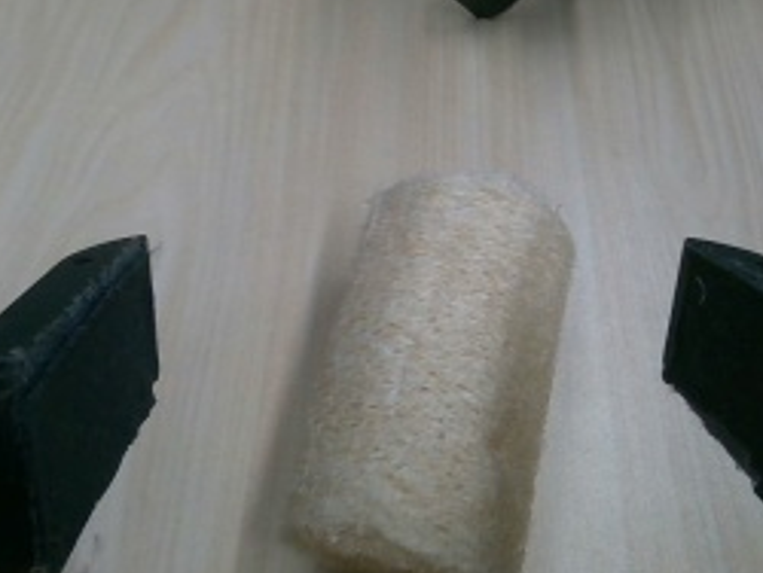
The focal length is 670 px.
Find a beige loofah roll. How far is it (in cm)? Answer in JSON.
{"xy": [413, 492], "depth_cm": 11.1}
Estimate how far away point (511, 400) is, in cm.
12.5
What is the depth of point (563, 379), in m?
0.172
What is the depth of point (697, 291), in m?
0.090
